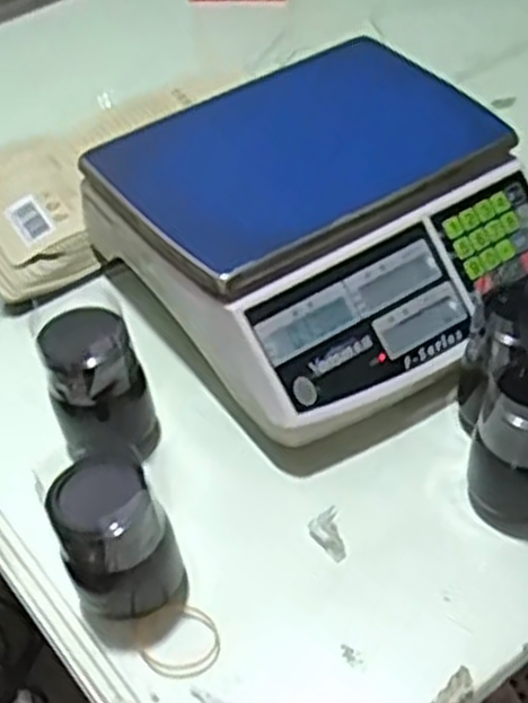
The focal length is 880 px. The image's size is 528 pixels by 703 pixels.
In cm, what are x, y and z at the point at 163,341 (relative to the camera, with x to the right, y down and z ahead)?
(-8.1, -0.7, 71.7)

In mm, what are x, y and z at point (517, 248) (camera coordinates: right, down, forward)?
(187, -75, 660)

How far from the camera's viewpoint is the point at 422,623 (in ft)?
2.03

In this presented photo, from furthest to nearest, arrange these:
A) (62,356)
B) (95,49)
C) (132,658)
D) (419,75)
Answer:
(95,49) > (419,75) > (62,356) > (132,658)

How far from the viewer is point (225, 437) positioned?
65.3 cm

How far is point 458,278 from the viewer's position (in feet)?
2.10

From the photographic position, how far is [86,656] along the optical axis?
52.3 centimetres

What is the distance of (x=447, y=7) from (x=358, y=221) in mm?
936

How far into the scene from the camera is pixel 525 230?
664 millimetres

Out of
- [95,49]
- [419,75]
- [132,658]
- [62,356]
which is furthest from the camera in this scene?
[95,49]

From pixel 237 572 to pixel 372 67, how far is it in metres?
0.42

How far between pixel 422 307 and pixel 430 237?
0.171ft

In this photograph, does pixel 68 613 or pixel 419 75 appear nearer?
pixel 68 613

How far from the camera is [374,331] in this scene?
61.4cm

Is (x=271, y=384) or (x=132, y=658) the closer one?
(x=132, y=658)

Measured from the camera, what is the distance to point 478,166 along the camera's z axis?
2.146ft

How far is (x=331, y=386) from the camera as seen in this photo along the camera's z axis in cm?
59.1

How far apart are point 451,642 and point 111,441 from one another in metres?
0.28

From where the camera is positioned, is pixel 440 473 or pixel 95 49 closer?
pixel 440 473

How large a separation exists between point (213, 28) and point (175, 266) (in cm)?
68.1

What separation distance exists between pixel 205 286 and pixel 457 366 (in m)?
0.18

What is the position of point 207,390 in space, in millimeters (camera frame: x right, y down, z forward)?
(-43, 31, 675)

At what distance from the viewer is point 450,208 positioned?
0.66 metres
